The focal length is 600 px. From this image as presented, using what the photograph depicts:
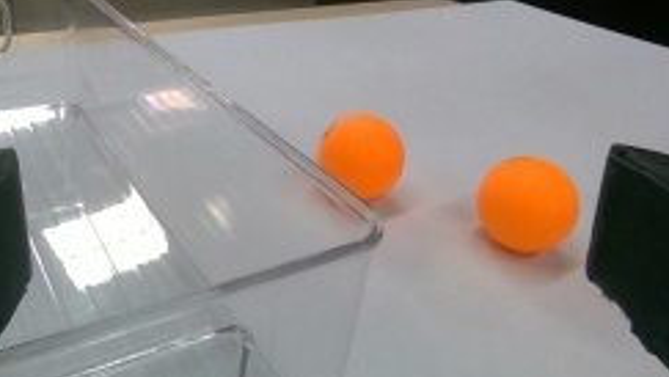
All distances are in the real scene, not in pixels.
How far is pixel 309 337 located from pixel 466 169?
22.2cm

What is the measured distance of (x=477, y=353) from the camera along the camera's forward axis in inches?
8.61

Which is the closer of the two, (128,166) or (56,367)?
(56,367)

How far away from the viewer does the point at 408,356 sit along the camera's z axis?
212 millimetres

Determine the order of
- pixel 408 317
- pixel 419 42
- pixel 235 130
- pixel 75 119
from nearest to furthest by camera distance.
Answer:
pixel 235 130 → pixel 408 317 → pixel 75 119 → pixel 419 42

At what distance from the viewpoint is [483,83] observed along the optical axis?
1.495ft

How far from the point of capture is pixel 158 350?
0.346 feet

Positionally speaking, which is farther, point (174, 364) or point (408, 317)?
point (408, 317)

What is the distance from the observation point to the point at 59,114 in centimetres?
31.4

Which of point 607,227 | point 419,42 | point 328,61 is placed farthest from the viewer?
point 419,42

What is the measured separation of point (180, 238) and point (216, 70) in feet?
0.657

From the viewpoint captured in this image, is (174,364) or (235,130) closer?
(174,364)

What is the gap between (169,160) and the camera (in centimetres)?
22.2

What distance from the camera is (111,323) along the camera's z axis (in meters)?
0.098

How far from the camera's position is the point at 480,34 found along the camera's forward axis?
569mm

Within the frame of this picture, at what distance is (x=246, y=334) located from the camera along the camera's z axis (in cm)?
11.8

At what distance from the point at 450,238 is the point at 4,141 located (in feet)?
0.728

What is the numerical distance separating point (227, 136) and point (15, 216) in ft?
0.326

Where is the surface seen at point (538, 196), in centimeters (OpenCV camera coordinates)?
(7.9, 0.3, 25.2)

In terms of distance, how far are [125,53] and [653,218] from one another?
207mm

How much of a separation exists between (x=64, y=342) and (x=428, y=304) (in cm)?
16.3

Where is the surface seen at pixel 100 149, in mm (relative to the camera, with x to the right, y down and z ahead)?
(-119, -19, 290)

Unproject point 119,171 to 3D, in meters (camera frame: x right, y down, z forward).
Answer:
(-0.103, -0.008, 0.276)
